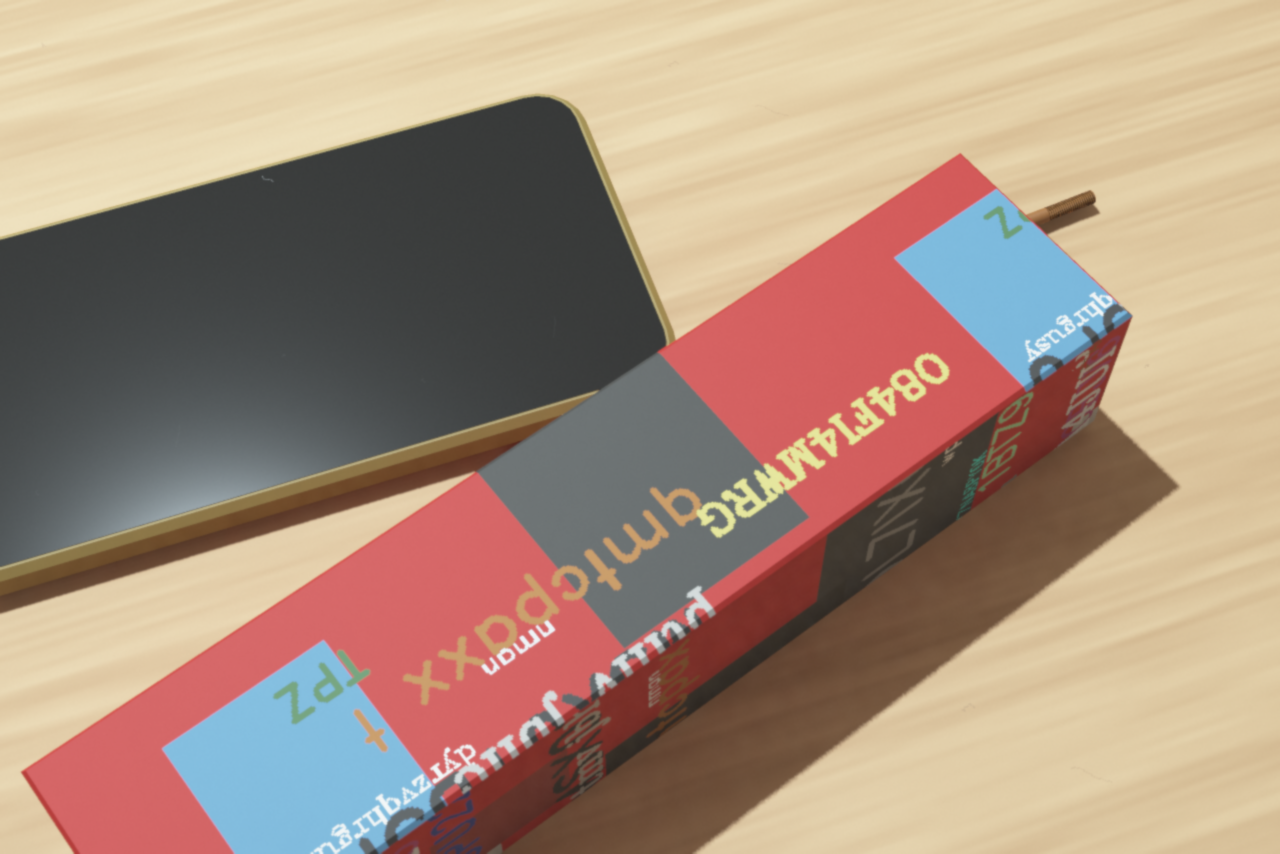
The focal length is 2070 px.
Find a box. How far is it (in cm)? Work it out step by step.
Position in the image: (618, 555)
Edge pixels: (513, 448), (689, 715)
Size in the image = √((689 − 513)² + (715 − 448)²) = 320 px
True size ≈ 5.7 cm
Distance from the camera = focal length × true size ÷ size in the image = 2070 × 5.7 ÷ 320 = 36.9 cm
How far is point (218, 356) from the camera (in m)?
0.393
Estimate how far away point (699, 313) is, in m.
0.407
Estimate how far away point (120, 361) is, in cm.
39.3
